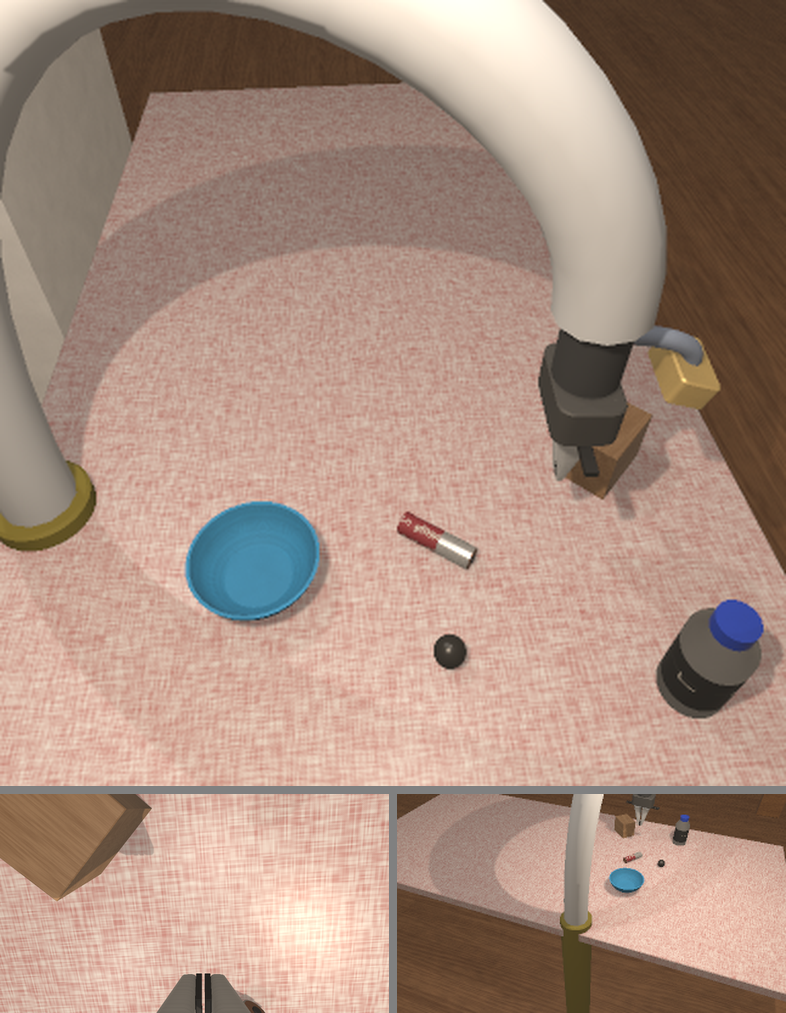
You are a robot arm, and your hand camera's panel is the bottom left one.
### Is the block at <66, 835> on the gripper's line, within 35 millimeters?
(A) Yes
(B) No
(B)

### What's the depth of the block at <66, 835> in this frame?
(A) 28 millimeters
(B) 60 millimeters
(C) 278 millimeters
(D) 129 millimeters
(D)

